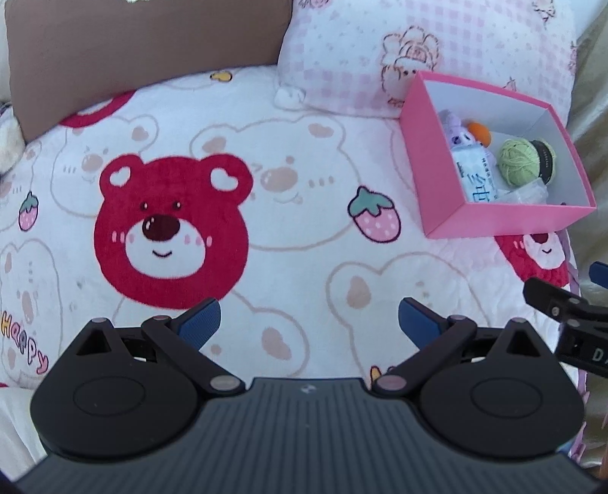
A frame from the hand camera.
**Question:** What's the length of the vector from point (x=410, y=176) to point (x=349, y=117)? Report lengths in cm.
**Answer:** 13.0 centimeters

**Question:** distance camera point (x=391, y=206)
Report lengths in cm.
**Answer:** 35.5 centimeters

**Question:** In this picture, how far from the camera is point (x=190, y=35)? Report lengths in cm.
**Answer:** 33.8 centimeters

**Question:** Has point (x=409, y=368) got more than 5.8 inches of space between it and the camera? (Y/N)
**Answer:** N

